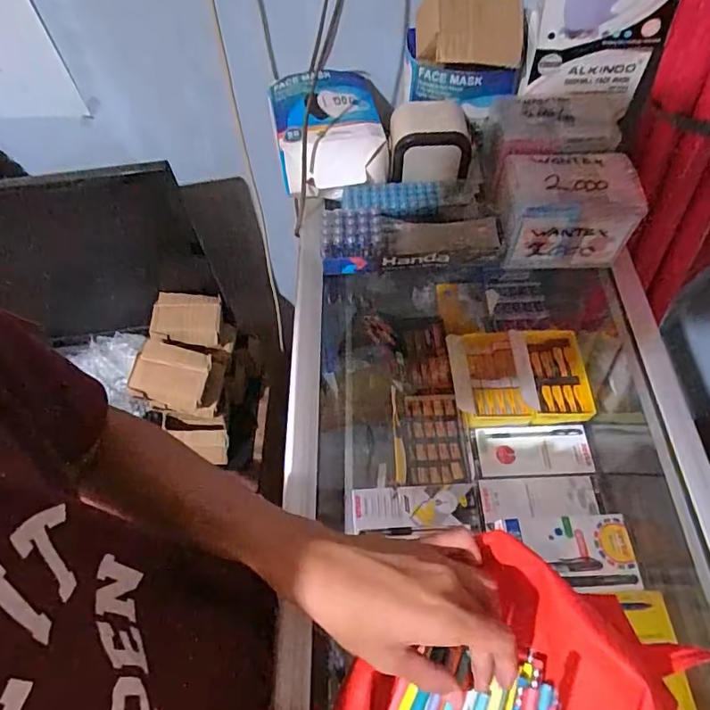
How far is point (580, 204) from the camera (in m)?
0.501
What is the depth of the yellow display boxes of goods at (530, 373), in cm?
68.9
